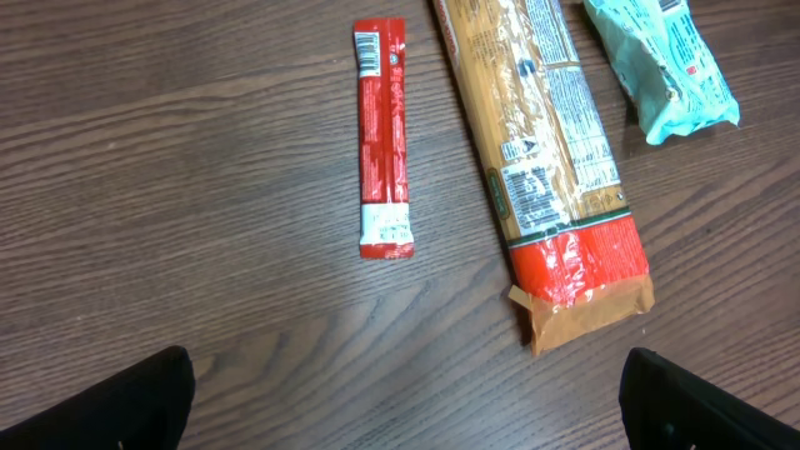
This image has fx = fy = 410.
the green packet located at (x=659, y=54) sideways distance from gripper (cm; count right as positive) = 17.2
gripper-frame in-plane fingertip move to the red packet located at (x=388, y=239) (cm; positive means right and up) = (-0.8, -4.5)
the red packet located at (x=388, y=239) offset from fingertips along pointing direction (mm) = 151
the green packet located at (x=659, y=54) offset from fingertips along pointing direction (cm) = 22.0
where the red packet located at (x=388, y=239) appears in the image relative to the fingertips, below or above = above
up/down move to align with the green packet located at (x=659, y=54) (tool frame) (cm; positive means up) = 5.7
